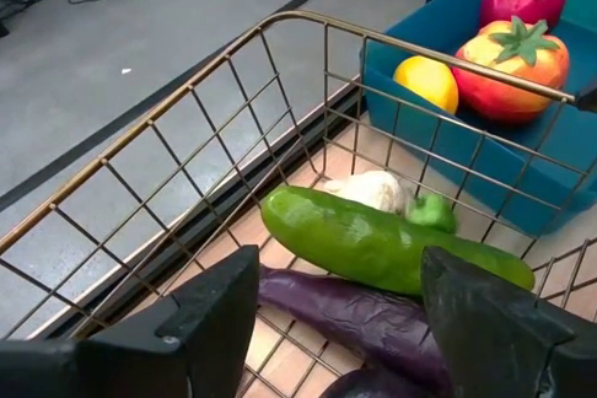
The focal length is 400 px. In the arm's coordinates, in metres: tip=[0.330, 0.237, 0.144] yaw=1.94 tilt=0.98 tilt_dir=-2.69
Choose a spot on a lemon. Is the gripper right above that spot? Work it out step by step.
Lemon: at (428, 81)
Spot straight below the gripper: (355, 363)
Gap right in the image ~ 0.067 m
Gap up in the image ~ 0.194 m
Image right, in the arm's axes = (cos(yaw), sin(yaw)) = (cos(1.94), sin(1.94)) = (-0.361, 0.933)
Image up, in the arm's axes = (-sin(yaw), cos(yaw)) = (-0.933, -0.361)
Move = gap right * image right + gap up * image up = 0.067 * (-0.361, 0.933) + 0.194 * (-0.933, -0.361) = (-0.205, -0.008) m
New position = tip + move = (0.330, 0.237) + (-0.205, -0.008) = (0.125, 0.229) m
Distance to move = sqrt((-0.205)**2 + (-0.008)**2) = 0.205 m
Lined up (within 0.02 m)? 0.205 >= 0.02, so no
